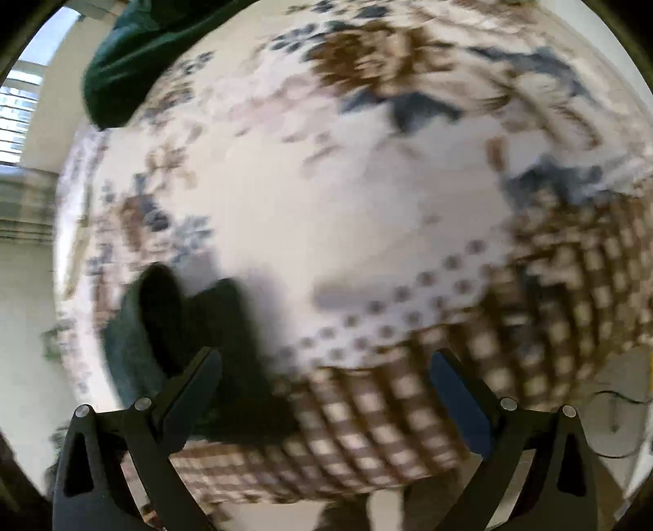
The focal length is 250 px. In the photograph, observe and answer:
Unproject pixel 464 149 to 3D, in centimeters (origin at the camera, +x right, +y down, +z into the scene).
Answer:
(9.7, -8.7, 14.0)

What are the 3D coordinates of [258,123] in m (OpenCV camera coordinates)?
(-0.069, -0.151, 0.211)

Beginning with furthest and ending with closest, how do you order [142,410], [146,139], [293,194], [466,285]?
[146,139]
[293,194]
[466,285]
[142,410]

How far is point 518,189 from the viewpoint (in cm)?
12.7

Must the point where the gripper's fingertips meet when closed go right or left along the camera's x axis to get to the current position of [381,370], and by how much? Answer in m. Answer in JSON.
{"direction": "right", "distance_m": 0.040}

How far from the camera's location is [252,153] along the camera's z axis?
21.5 cm

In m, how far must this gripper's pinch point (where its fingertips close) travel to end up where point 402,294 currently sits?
0.07

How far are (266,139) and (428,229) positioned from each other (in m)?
0.17

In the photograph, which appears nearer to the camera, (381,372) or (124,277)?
(381,372)

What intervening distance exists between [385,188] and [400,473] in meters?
0.24

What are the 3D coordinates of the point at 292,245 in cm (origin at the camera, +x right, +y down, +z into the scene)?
(-2.7, -2.1, 19.9)

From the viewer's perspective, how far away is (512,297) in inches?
5.25

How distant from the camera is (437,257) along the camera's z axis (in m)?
0.16

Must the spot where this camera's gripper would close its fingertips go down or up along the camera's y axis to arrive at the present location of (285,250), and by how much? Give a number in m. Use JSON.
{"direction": "up", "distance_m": 0.055}

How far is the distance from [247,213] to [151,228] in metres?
0.18

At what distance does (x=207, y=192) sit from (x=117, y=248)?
0.892 ft

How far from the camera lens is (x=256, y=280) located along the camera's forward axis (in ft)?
0.69

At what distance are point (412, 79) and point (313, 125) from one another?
0.312ft

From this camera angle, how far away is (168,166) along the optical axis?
0.27m

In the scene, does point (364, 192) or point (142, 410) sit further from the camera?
point (364, 192)

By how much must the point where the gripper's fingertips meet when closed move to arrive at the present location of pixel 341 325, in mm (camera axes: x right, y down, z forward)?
(10, 3, 53)

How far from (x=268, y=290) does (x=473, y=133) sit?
20.5 centimetres

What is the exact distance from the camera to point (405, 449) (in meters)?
0.16

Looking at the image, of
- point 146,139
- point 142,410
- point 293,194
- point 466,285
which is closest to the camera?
point 142,410

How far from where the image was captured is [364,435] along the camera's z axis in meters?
0.17

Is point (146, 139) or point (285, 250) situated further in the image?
point (146, 139)

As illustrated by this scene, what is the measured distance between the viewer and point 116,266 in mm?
334
